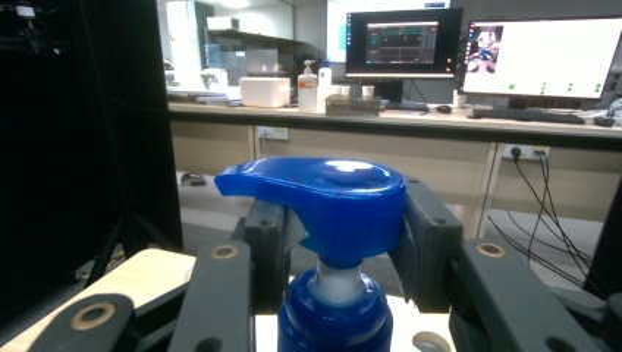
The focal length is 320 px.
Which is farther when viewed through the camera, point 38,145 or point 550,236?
point 550,236

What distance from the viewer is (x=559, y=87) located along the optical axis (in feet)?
5.037

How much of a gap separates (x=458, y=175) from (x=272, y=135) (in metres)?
0.971

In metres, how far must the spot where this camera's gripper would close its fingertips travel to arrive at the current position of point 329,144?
1.562

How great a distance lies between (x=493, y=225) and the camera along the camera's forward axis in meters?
1.773

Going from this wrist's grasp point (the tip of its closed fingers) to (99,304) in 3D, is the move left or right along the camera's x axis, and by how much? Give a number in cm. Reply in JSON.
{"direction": "left", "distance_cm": 4.7}

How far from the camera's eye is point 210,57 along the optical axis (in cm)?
502.3

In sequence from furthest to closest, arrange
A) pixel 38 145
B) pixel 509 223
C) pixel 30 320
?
pixel 509 223 → pixel 30 320 → pixel 38 145

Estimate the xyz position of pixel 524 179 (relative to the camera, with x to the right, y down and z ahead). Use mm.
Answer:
(985, 11, 1452)

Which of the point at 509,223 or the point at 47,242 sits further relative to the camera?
the point at 509,223

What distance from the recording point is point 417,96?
200.3 centimetres

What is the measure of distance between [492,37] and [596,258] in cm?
108.3

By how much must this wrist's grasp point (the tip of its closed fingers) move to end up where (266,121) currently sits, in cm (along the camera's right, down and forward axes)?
(-17.1, -21.8, 107.8)

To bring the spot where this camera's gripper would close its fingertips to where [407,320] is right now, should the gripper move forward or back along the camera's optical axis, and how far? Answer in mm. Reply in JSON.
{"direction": "forward", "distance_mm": 353}

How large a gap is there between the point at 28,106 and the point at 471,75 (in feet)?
6.328

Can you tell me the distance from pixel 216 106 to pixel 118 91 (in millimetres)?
558

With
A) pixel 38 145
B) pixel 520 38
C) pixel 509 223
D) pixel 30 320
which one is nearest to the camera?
pixel 38 145

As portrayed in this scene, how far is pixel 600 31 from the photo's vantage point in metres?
1.420

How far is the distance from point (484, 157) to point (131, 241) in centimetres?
169.9

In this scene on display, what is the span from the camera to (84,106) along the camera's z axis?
126.5 centimetres

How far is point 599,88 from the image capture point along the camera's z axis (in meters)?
1.490

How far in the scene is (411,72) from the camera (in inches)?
71.07

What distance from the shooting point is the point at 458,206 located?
1.605 m

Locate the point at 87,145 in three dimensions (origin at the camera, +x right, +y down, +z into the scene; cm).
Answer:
(-93.4, -13.1, 132.7)

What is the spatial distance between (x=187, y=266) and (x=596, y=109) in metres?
2.037

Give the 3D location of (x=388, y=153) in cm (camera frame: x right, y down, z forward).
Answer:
(39.3, -12.0, 160.1)

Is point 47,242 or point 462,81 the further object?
point 462,81
